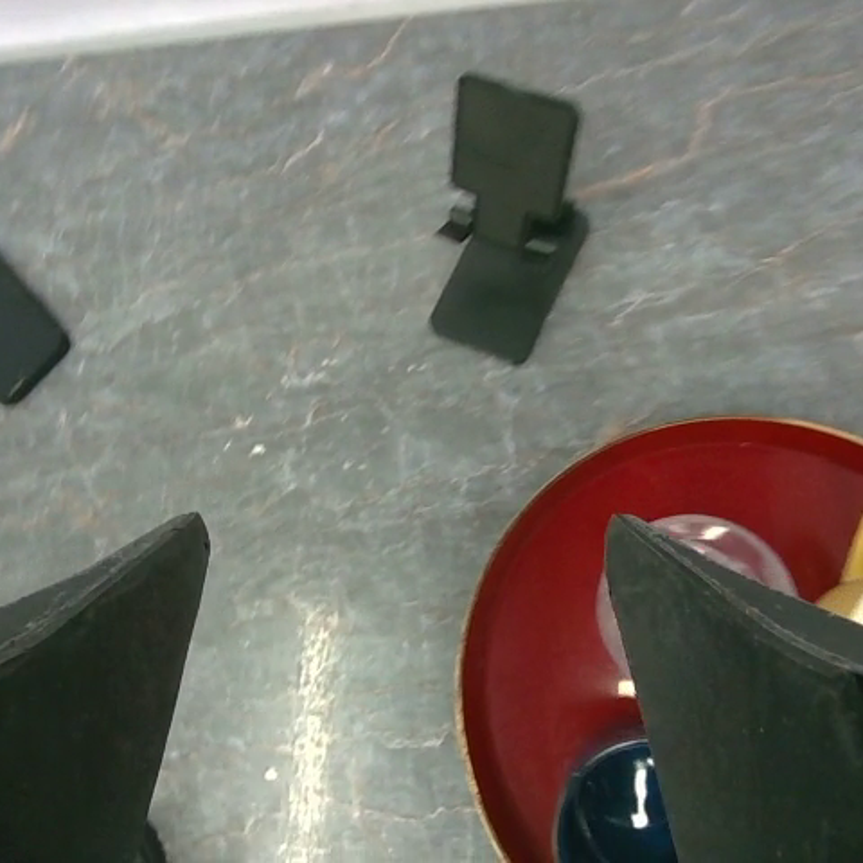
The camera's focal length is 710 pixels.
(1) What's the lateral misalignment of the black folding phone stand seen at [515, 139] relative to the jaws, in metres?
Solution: 0.056 metres right.
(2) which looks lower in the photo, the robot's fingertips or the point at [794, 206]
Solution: The robot's fingertips.
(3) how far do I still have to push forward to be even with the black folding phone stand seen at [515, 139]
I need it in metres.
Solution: 0.267 metres.
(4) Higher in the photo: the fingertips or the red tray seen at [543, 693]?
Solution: The fingertips.
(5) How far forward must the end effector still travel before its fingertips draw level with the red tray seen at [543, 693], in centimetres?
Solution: 6.4 centimetres.
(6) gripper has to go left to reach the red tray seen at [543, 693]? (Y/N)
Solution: N.
